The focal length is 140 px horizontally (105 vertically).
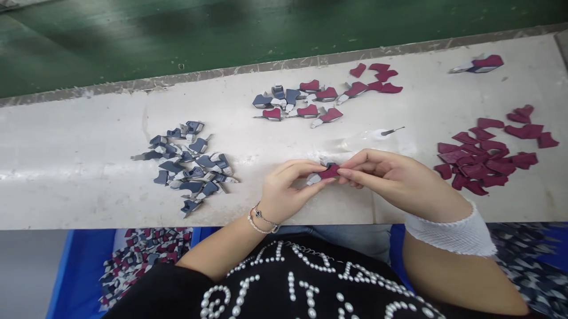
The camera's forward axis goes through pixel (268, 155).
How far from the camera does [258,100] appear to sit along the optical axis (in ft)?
0.871

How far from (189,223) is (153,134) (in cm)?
26.5

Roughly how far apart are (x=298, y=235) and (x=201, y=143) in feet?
1.144

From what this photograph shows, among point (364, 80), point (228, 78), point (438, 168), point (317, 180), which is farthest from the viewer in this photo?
point (228, 78)

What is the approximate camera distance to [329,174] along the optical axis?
20.0 cm

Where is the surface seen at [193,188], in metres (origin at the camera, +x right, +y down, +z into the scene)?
(-0.142, 0.082, 0.264)

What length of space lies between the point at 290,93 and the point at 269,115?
0.066 metres

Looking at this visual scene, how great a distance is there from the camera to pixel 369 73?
26.4cm

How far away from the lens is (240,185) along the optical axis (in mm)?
275

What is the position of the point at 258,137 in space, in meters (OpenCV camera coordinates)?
(-0.021, -0.049, 0.280)

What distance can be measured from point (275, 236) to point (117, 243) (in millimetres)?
666

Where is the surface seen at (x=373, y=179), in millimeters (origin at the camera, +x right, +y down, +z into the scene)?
(127, 39, 169)

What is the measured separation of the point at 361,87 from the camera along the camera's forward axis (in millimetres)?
251

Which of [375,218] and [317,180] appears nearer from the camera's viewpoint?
[317,180]

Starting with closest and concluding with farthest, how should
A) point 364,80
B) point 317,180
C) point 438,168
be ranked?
point 317,180, point 438,168, point 364,80

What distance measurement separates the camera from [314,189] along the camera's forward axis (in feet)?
0.645

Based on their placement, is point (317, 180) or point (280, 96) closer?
point (317, 180)

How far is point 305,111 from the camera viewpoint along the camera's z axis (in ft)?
0.839

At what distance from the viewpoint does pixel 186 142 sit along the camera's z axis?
0.939 feet

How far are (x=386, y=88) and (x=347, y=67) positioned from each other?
0.299 feet

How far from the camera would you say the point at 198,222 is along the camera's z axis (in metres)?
0.278

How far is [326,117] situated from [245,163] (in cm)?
19.1
